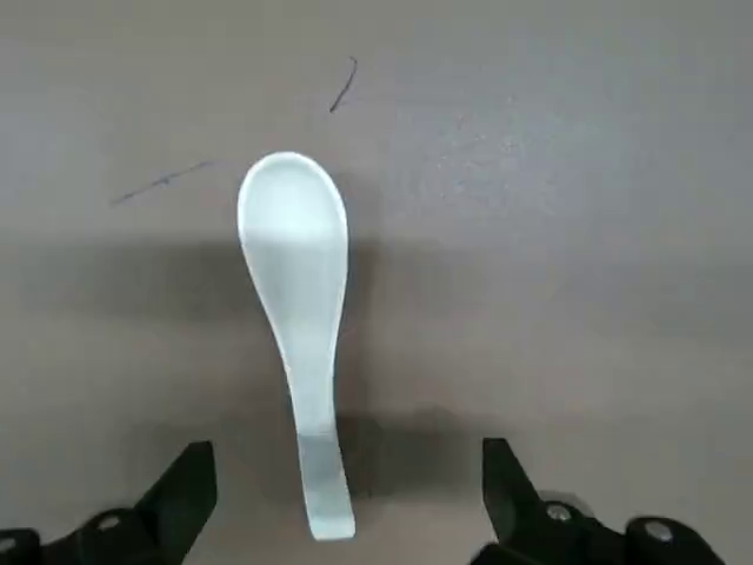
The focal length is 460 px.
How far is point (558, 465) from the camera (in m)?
0.178
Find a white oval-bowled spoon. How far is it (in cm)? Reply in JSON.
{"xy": [291, 211], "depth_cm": 14.9}
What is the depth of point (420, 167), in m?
0.164
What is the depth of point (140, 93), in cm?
16.2
